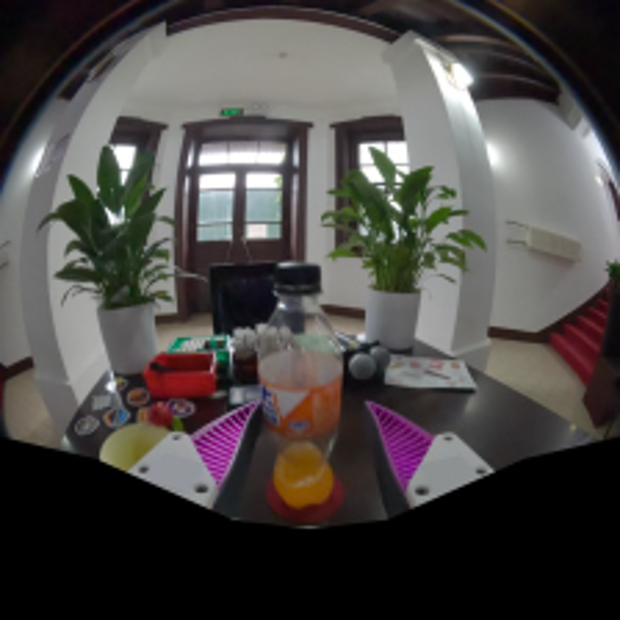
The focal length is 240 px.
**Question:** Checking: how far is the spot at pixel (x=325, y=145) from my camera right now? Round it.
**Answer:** 3.0 m

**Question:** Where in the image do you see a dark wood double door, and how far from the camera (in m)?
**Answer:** (x=242, y=195), 3.3 m

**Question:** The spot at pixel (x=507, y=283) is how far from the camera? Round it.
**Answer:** 2.4 m

